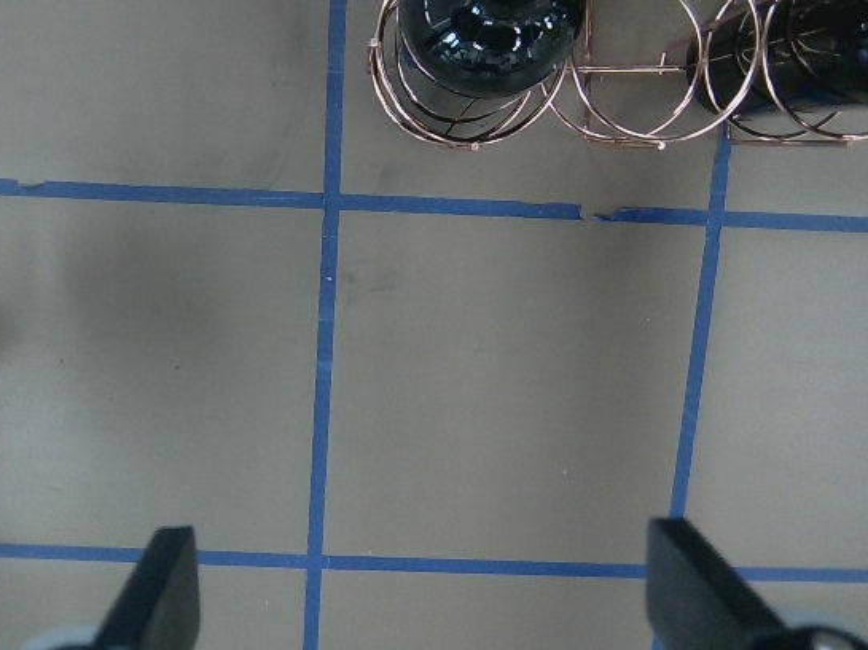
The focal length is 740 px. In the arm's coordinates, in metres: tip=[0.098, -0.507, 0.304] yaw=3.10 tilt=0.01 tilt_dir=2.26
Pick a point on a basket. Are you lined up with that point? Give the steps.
Basket: pixel (612, 59)
Going straight down, the gripper lands at: (378, 311)
Error right in the image ≈ 0.141 m
Error up in the image ≈ 0.150 m
Image right, in the arm's axes = (cos(yaw), sin(yaw)) = (cos(3.10), sin(3.10)) = (-0.999, 0.042)
Image up, in the arm's axes = (-sin(yaw), cos(yaw)) = (-0.042, -0.999)
Move = error right × image right + error up × image up = 0.141 × (-0.999, 0.042) + 0.150 × (-0.042, -0.999) = (-0.147, -0.144) m
Target = tip + move = (0.098, -0.507) + (-0.147, -0.144) = (-0.049, -0.651) m
Distance to move = √((-0.147)² + (-0.144)²) = 0.206 m
Lined up (within 0.02 m)? 0.206 ≥ 0.02, so no
